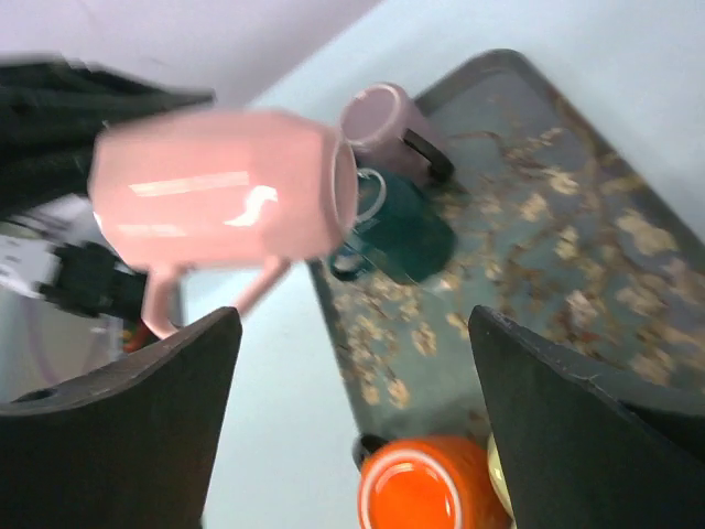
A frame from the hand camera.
### So how far is the surface at (x=110, y=353) from the surface at (x=632, y=247), in centimetres?
65.7

### From the camera's point of view, is the surface at (x=215, y=135) or the surface at (x=528, y=79) farther away?
surface at (x=528, y=79)

### Is the surface at (x=632, y=247) nearer the camera than the surface at (x=304, y=339), or is it the reverse?
surface at (x=632, y=247)

### Along the viewing direction, how far away is the surface at (x=533, y=90), in centimetres?
43.2

### how far away is the surface at (x=528, y=79) from the surface at (x=304, y=339)
(in centimetres)
36.0

